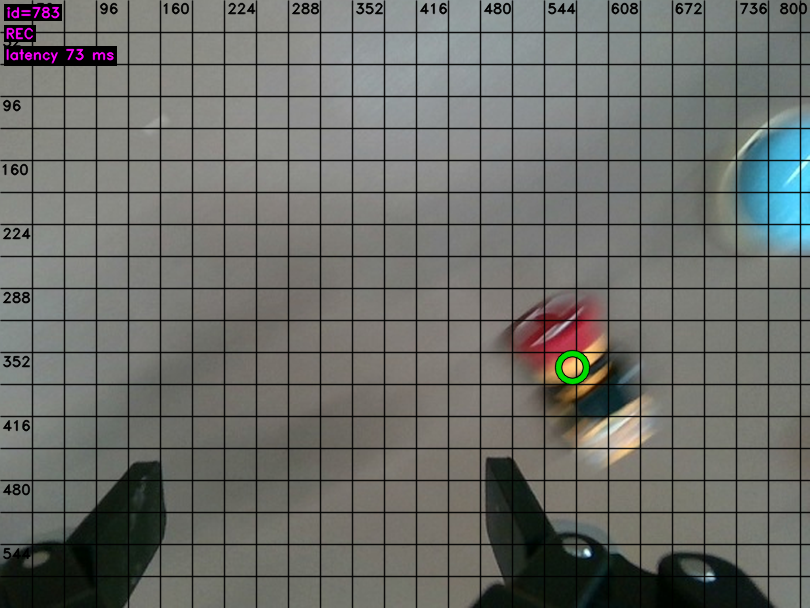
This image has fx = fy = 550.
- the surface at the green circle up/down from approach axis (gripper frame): 0.5 cm up
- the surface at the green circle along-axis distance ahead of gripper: 8.6 cm
